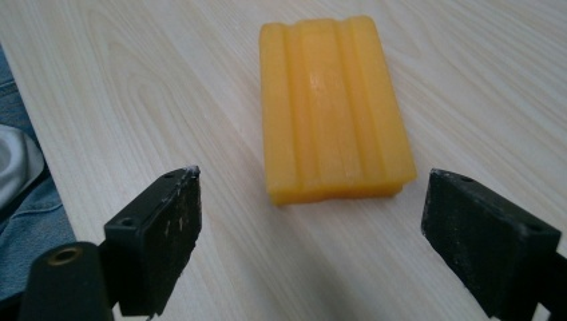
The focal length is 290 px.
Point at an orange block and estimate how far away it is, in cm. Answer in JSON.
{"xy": [332, 106], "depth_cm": 15.3}
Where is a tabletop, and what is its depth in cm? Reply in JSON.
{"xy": [482, 80], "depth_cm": 19.4}
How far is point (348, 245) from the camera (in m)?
0.154
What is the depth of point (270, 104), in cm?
15.4
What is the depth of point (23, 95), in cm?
19.9
